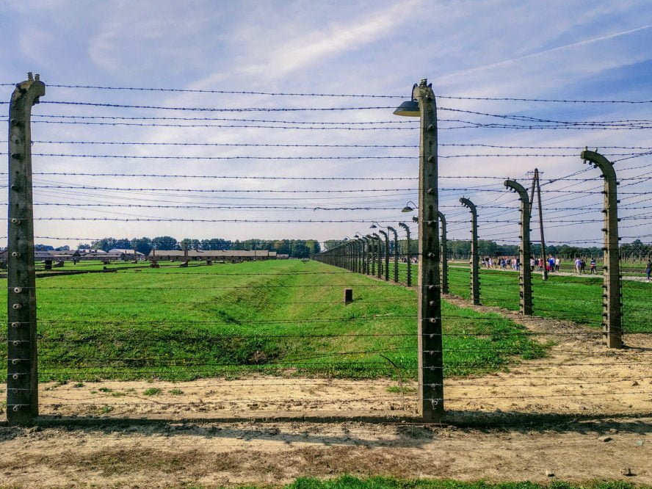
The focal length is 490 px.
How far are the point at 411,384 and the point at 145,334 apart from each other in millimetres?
7455

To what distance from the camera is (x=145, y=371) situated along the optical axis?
971 centimetres

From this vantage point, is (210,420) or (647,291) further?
(647,291)

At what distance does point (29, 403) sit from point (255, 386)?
339 cm

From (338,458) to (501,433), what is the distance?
2110mm

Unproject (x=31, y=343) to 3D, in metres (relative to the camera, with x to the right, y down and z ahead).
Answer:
(-3.71, 1.26, 6.25)

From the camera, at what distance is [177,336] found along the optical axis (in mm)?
12818

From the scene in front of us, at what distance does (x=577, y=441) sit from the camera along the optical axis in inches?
218

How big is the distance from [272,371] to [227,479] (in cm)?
509

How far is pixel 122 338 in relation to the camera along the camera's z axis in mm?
12285

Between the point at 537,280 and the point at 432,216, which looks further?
the point at 537,280

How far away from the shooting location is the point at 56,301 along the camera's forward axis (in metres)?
18.6

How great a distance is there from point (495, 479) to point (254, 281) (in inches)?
1231

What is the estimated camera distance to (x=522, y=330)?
11.9 m

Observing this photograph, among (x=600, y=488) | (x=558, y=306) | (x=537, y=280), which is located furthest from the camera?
(x=537, y=280)

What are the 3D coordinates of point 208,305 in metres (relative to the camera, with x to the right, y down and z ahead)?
(-4.86, 2.54, 20.37)

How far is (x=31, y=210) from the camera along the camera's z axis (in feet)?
20.8

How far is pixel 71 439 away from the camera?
5.74 meters

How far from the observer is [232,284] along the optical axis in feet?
96.5

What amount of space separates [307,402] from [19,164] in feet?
16.3

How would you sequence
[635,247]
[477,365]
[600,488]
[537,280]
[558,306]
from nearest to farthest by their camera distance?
1. [600,488]
2. [635,247]
3. [477,365]
4. [558,306]
5. [537,280]

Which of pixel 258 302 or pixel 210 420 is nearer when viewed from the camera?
pixel 210 420

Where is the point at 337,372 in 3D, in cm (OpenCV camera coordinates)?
(22, 247, 942)
